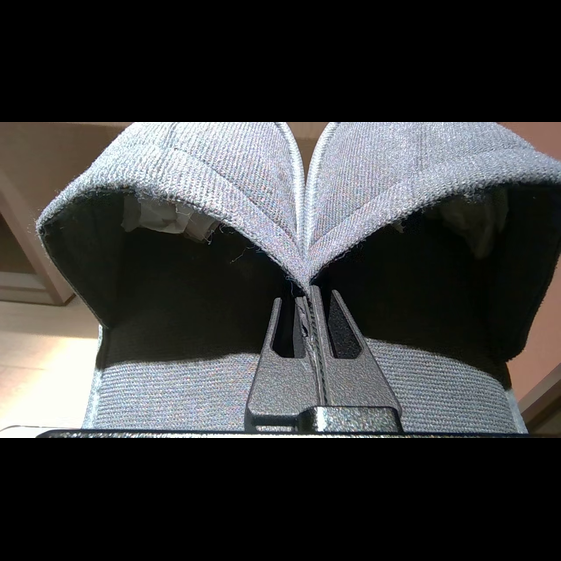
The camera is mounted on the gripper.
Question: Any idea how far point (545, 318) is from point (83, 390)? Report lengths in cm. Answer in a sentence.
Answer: From point (545, 318) to point (83, 390) it is 104.8 cm.

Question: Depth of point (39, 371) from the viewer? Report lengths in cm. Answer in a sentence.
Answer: The range from the camera to point (39, 371) is 82.3 cm.

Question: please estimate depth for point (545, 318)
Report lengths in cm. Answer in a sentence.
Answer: Point (545, 318) has a depth from the camera of 42.2 cm.

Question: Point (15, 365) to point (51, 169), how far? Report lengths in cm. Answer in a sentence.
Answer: The distance separating point (15, 365) and point (51, 169) is roughly 61.4 cm.

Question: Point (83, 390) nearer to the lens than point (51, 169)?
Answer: yes

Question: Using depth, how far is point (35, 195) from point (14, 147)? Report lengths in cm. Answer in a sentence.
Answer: The 3D distance between point (35, 195) and point (14, 147) comes to 13.0 cm.

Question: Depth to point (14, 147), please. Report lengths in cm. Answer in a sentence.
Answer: The range from the camera to point (14, 147) is 78.0 cm.

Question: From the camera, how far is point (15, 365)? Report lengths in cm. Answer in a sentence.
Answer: Point (15, 365) has a depth from the camera of 83.5 cm.

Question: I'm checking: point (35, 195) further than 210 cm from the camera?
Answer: no

